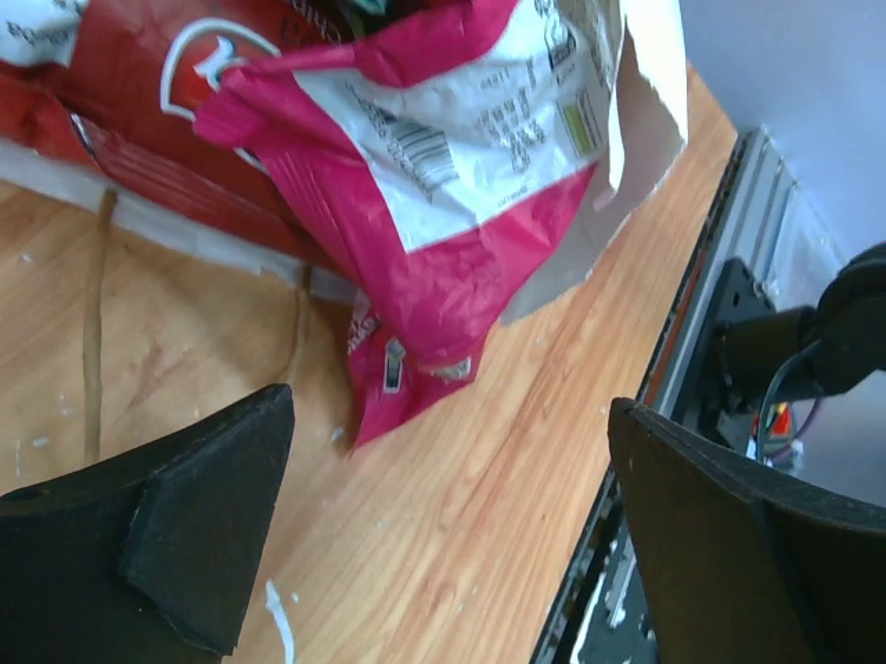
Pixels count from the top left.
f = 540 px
Question: Determine if the end effector, advanced 3 cm along its pointing direction, would still be short of the pink snack packet at pixel 443,208. Yes or no?
Answer: Yes

